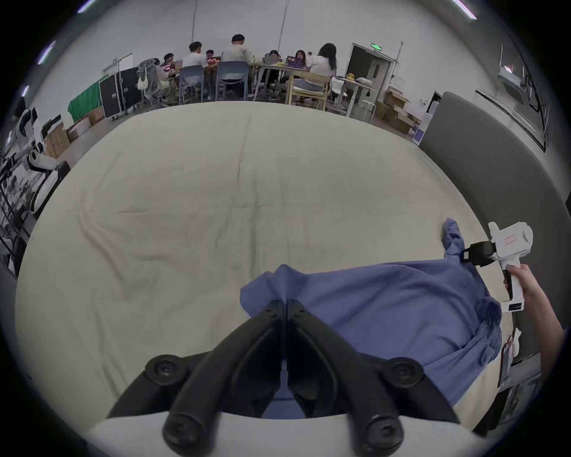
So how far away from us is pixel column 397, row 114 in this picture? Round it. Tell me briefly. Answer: It's about 128 inches away.
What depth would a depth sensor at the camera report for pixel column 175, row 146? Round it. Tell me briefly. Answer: Its depth is about 14 inches.
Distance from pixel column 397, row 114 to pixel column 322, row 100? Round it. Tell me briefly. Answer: Roughly 122 inches.
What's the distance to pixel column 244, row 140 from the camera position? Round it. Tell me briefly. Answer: Its depth is about 16 inches.
